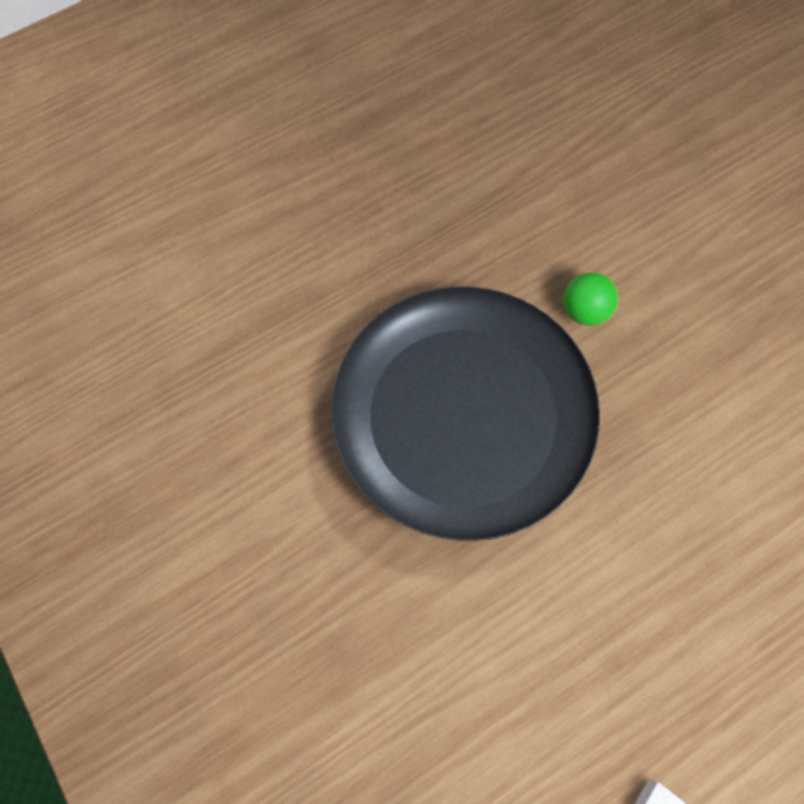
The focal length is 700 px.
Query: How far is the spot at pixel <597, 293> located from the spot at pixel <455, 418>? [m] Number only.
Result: 0.147
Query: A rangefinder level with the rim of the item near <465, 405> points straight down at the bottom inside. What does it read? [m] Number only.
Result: 0.024
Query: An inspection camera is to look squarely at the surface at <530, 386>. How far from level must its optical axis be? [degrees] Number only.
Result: 90
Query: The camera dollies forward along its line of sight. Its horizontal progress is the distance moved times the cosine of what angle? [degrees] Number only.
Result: 71
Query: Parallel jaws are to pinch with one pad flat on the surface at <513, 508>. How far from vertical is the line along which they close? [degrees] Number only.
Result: 23
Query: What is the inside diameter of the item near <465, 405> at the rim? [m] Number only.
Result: 0.202
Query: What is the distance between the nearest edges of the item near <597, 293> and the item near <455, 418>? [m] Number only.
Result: 0.016
